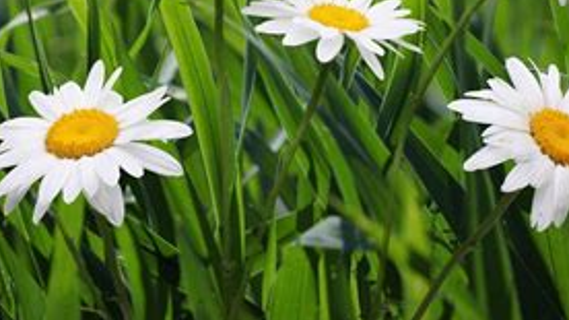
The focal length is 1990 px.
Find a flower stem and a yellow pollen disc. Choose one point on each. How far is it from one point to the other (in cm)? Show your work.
Flower stem: at (223, 108), depth ≈ 49.3 cm
Yellow pollen disc: at (81, 135), depth ≈ 46.8 cm
Difference in the image plane ≈ 3.5 cm
Depth difference = 49.3 - 46.8 = 2.5 cm
Total distance = sqrt(difference in the image plane^2 + depth difference^2) = sqrt(3.5^2 + 2.5^2) = 4.3 cm
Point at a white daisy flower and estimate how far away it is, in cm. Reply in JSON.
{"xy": [83, 145], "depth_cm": 46.3}
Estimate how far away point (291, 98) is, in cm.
55.2
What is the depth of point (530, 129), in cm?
47.4
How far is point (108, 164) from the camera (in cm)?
45.6
